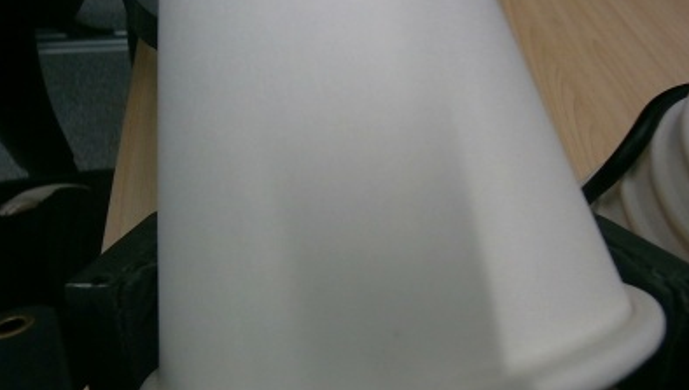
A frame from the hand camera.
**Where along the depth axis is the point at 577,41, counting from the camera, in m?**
Looks like 0.361 metres.

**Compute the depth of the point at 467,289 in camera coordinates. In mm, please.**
Maybe 53 millimetres.

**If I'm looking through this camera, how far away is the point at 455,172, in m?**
Its depth is about 0.055 metres.

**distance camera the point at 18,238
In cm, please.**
That's 30.0 centimetres.

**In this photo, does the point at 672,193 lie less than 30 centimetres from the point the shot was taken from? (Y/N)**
Y

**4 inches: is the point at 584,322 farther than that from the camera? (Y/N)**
N

